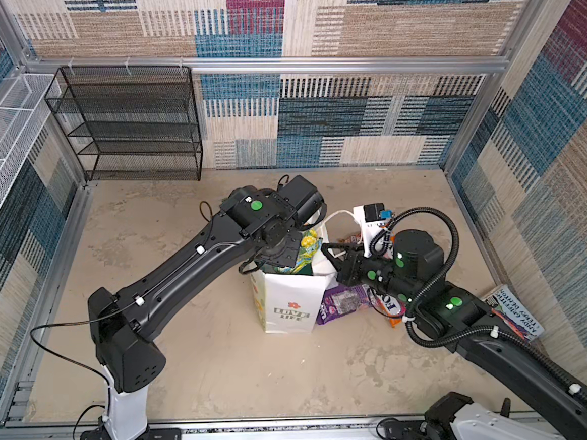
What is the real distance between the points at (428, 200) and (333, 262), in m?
0.603
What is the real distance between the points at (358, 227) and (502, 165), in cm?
61.1
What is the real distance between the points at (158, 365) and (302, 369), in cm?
44.7
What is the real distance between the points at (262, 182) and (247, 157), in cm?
9.8
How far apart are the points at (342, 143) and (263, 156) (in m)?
0.254
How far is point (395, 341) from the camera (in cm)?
88.7
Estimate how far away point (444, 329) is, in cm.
54.7
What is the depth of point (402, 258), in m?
0.574
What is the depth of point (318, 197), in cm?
59.1
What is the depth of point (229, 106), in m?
1.104
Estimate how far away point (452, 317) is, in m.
0.541
